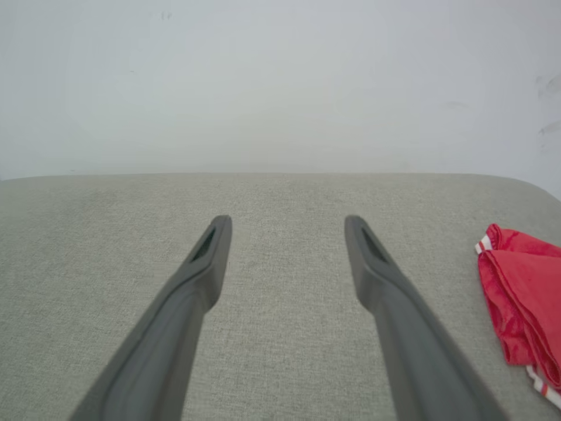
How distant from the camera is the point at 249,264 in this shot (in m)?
0.30

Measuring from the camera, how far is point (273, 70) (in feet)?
1.83

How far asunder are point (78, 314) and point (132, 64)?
0.53 metres

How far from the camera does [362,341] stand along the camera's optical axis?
0.23 meters

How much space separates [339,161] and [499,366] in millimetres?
492

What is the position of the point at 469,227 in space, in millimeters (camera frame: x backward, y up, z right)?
(-339, -20, 227)

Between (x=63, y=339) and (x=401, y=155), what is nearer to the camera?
(x=63, y=339)

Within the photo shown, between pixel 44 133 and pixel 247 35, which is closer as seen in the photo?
pixel 247 35

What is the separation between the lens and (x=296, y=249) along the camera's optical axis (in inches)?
12.57

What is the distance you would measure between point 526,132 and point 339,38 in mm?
418

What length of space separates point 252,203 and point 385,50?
37.9 cm

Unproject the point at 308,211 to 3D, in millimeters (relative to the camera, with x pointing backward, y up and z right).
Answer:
(-382, -1, 37)

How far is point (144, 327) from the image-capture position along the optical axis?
2.57 inches

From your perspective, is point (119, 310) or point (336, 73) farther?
point (336, 73)

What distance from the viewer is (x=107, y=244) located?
349 millimetres

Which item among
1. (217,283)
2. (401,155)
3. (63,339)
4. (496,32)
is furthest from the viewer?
(401,155)

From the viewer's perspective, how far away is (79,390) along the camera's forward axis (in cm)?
21.8

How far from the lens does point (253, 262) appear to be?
0.31 metres

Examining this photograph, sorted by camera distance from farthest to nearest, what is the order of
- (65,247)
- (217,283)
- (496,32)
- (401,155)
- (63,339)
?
(401,155), (496,32), (65,247), (63,339), (217,283)

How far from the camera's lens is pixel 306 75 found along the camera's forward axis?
0.55 meters

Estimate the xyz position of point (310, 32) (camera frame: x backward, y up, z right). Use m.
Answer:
(-0.513, 0.323, 0.053)

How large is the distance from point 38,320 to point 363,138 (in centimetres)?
59.0

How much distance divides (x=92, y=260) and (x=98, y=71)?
0.49m
